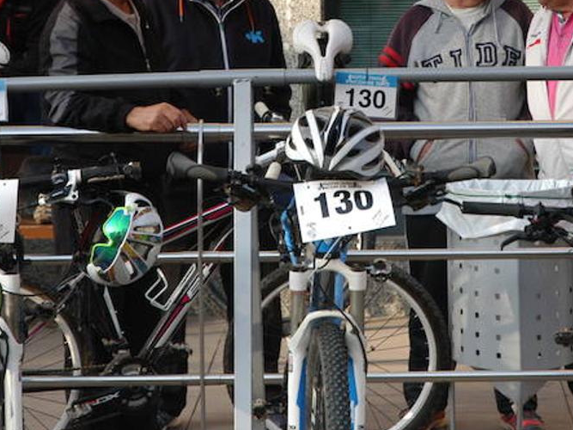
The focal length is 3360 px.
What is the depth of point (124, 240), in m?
10.17
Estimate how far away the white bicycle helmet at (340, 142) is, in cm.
862.5
